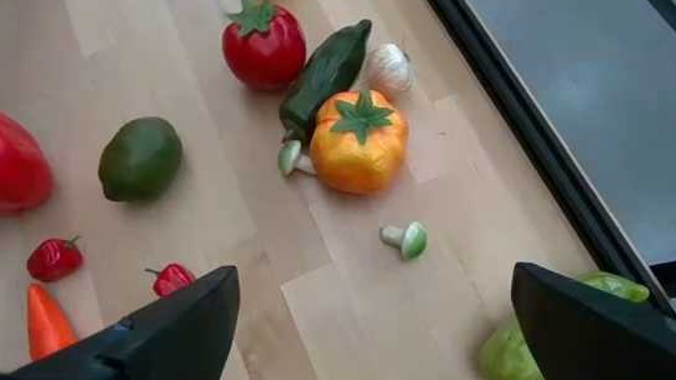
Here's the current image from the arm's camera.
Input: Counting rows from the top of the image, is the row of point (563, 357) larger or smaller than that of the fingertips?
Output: larger
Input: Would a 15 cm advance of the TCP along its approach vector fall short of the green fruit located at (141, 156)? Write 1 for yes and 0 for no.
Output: 1
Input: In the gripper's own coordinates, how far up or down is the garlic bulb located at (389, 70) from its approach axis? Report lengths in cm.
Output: up 4.9
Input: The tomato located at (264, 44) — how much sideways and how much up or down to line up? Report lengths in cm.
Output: left 6.9 and up 6.9
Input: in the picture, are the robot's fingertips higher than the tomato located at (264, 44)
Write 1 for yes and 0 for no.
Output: 0
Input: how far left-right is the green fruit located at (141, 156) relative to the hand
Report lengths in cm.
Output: left 16.4
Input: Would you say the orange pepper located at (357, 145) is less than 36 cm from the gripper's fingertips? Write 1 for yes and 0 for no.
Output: 1
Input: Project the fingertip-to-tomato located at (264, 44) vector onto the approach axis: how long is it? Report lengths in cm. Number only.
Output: 26.3
